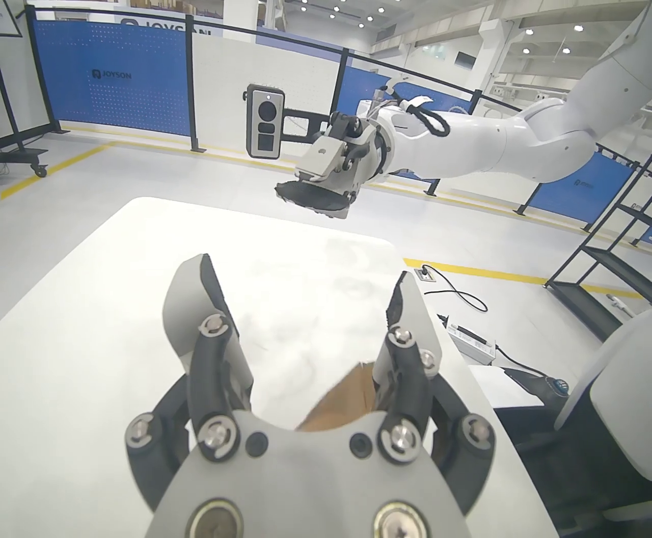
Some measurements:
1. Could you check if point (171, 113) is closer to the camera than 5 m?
Yes.
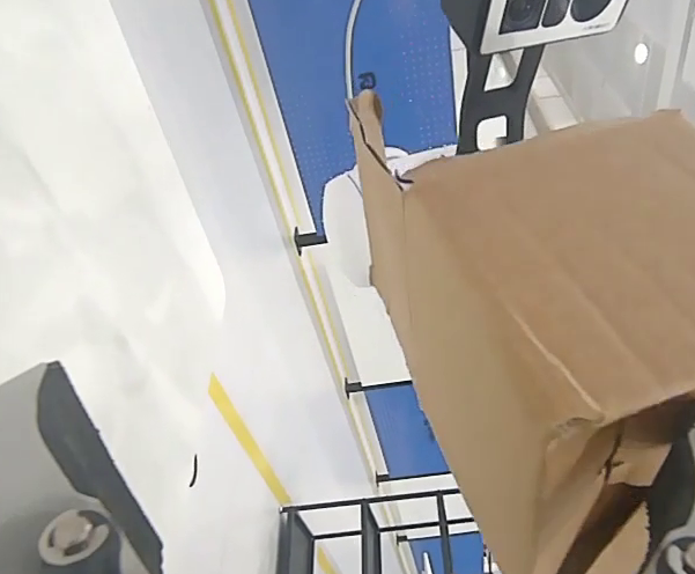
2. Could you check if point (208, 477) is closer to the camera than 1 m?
No.
